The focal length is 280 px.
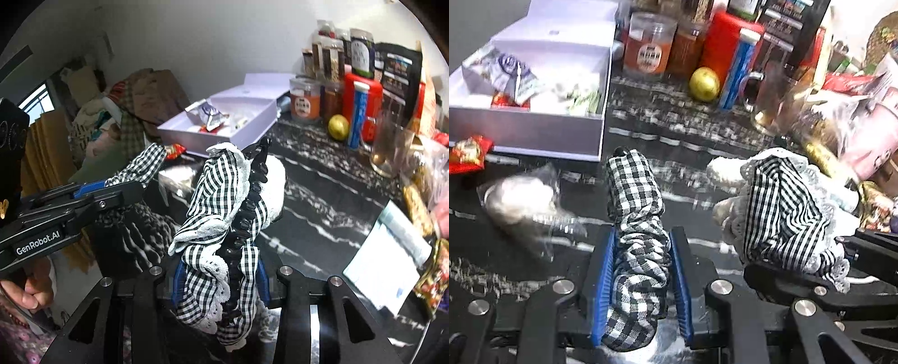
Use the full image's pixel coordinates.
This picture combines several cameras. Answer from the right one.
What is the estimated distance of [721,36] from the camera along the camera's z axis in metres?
0.44

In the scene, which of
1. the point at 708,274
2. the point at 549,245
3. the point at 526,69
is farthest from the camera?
the point at 526,69

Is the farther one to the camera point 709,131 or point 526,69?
point 709,131

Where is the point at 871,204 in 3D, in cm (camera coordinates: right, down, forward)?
(30.3, 4.0, 34.5)

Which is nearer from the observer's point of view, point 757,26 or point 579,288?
point 579,288

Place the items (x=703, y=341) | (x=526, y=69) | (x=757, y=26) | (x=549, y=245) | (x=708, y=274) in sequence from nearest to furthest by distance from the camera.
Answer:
(x=703, y=341), (x=708, y=274), (x=549, y=245), (x=526, y=69), (x=757, y=26)

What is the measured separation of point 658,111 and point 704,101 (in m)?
0.11

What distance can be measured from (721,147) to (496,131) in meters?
0.30

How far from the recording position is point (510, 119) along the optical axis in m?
0.26

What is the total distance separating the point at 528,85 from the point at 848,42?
82.4cm

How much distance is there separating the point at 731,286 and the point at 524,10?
792 millimetres

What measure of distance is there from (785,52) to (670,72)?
23.6cm

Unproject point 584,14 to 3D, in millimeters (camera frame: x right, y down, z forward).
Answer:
(-204, -400, 556)

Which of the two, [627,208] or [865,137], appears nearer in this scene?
[627,208]

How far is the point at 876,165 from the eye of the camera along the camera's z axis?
14.73 inches

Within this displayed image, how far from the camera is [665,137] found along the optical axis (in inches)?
15.00

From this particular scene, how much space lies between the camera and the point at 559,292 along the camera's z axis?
75 mm

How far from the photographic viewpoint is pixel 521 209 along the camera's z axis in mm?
218

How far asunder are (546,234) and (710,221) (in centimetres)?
16.6

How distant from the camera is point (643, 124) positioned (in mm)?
388

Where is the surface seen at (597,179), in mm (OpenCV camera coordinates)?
(-81, -2, 295)

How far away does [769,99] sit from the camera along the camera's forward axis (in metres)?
0.43

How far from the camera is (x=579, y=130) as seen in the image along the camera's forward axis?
282 millimetres
